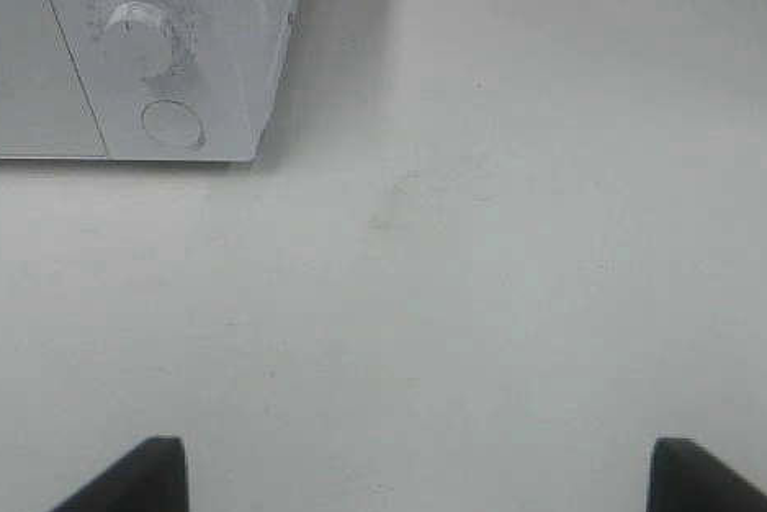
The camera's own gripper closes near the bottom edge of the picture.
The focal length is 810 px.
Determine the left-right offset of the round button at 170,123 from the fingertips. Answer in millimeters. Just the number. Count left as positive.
143
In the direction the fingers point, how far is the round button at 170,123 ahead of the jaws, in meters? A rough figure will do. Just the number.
0.40
